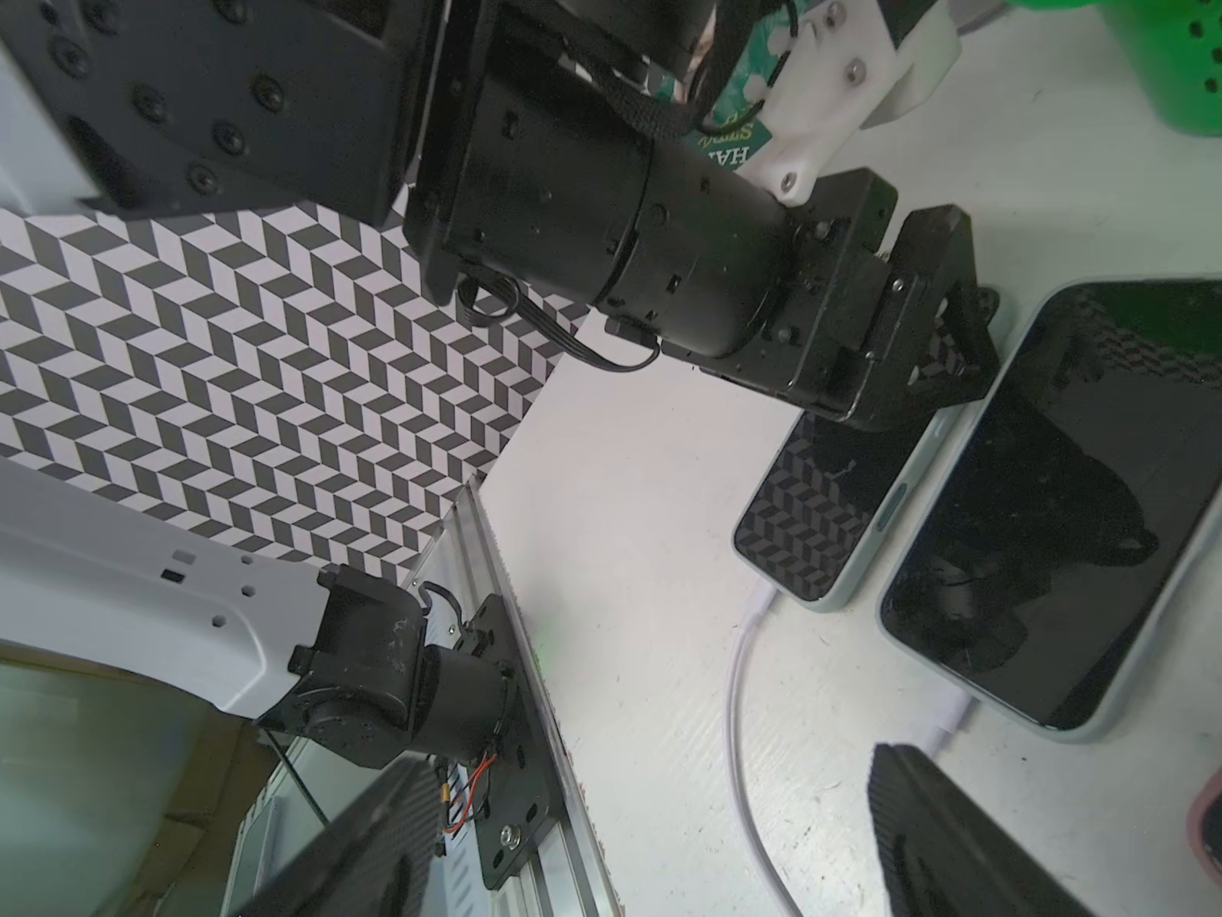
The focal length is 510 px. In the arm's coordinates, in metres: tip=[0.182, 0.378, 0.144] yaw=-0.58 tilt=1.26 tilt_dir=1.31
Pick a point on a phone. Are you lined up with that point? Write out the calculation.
Phone: pixel (1139, 396)
Going straight down, the gripper lands at: (903, 830)
Offset right in the image ≈ 0.113 m
Offset up in the image ≈ 0.105 m
Image right, in the arm's axes = (cos(yaw), sin(yaw)) = (cos(-0.58), sin(-0.58)) = (0.836, -0.548)
Image up, in the arm's axes = (-sin(yaw), cos(yaw)) = (0.548, 0.836)
Move = offset right * image right + offset up * image up = 0.113 * (0.836, -0.548) + 0.105 * (0.548, 0.836) = (0.152, 0.026) m
Target = tip + move = (0.182, 0.378) + (0.152, 0.026) = (0.334, 0.404) m
Length of the move = sqrt(0.152^2 + 0.026^2) = 0.154 m
Lined up (within 0.02 m)? 0.154 >= 0.02, so no
